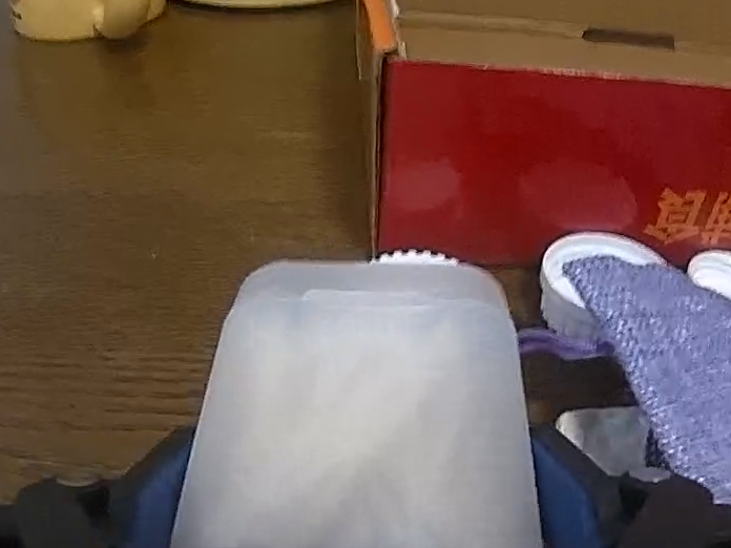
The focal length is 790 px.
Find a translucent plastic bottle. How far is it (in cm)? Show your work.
Position in the image: (362, 450)
Edges: (189, 458), (530, 458)
Size in pixels = 530 - 189 = 341 px
Actual size ≈ 5.6 cm
Depth = focal length · actual size / size in pixels = 790 · 5.6 / 341 = 13.0 cm
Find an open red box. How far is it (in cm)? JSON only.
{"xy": [688, 167], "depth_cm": 22.6}
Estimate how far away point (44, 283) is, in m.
0.236
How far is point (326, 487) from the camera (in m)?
0.118
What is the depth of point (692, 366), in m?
0.165
